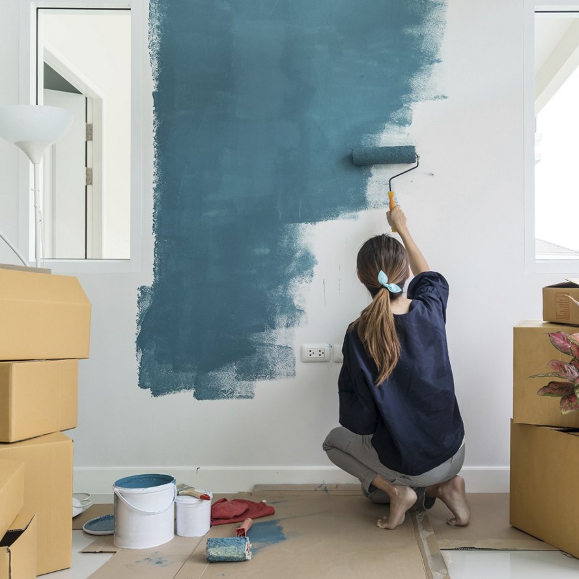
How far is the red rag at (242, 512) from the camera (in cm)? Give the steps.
Opposite edges: (210, 514), (273, 506)
True size ≈ 24.1 cm
Size in the image = √((273 - 210)² + (514 - 506)²) = 64 px
Focal length ≈ 600 px
Depth = focal length · true size / size in the image = 600 · 24.1 / 64 = 225.9 cm
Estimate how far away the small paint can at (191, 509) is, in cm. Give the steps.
Opposite edges: (193, 487), (192, 537)
True size ≈ 17.3 cm
Size in the image = √((193 - 192)² + (537 - 487)²) = 50 px
Depth = focal length · true size / size in the image = 600 · 17.3 / 50 = 207.6 cm
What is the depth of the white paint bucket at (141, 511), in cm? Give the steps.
Opposite edges: (144, 474), (144, 549)
True size ≈ 25.1 cm
Size in the image = 549 - 474 = 75 px
Depth = focal length · true size / size in the image = 600 · 25.1 / 75 = 200.8 cm
